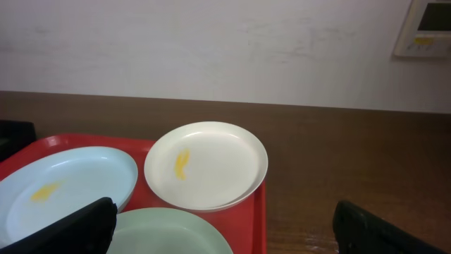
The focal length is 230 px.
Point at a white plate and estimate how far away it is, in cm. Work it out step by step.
Pixel: (206, 183)
Endpoints: (144, 166), (266, 166)
Apparent span = 266 − 144 = 122 px
True span ≈ 18.2 cm
Distance = focal length × true span ÷ apparent span = 230 × 18.2 ÷ 122 = 34.3 cm
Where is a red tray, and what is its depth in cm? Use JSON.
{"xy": [238, 221], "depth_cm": 28.3}
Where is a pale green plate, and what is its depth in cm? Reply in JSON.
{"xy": [156, 230], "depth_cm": 26.8}
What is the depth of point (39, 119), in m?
0.528
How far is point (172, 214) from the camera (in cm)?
27.2
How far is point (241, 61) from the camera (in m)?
0.582
